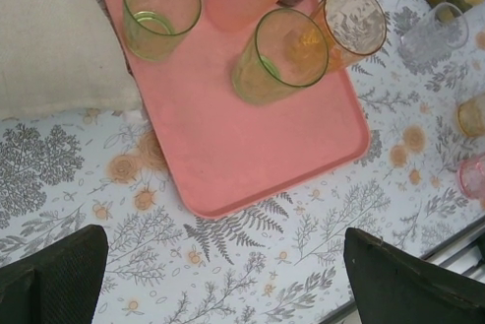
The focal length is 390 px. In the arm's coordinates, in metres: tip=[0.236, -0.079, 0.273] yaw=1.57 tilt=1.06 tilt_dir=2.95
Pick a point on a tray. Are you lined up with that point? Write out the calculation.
Tray: at (236, 153)
Spot straight below the gripper: (142, 243)
Gap right in the image ≈ 0.103 m
Gap up in the image ≈ 0.104 m
Image right, in the arm's axes = (cos(yaw), sin(yaw)) = (cos(1.57), sin(1.57)) = (0.001, 1.000)
Image up, in the arm's axes = (-sin(yaw), cos(yaw)) = (-1.000, 0.001)
Move = gap right × image right + gap up × image up = 0.103 × (0.001, 1.000) + 0.104 × (-1.000, 0.001) = (-0.104, 0.103) m
Goal = tip + move = (0.236, -0.079) + (-0.104, 0.103) = (0.132, 0.024) m
Distance to move = √((-0.104)² + 0.103²) = 0.146 m
Lined up (within 0.02 m)? 0.146 ≥ 0.02, so no
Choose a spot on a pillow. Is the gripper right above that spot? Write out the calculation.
Pillow: at (13, 37)
Spot straight below the gripper: (142, 243)
Gap right in the image ≈ -0.112 m
Gap up in the image ≈ 0.143 m
Image right, in the arm's axes = (cos(yaw), sin(yaw)) = (cos(1.57), sin(1.57)) = (0.001, 1.000)
Image up, in the arm's axes = (-sin(yaw), cos(yaw)) = (-1.000, 0.001)
Move = gap right × image right + gap up × image up = -0.112 × (0.001, 1.000) + 0.143 × (-1.000, 0.001) = (-0.143, -0.112) m
Goal = tip + move = (0.236, -0.079) + (-0.143, -0.112) = (0.093, -0.191) m
Distance to move = √((-0.143)² + (-0.112)²) = 0.182 m
Lined up (within 0.02 m)? 0.182 ≥ 0.02, so no
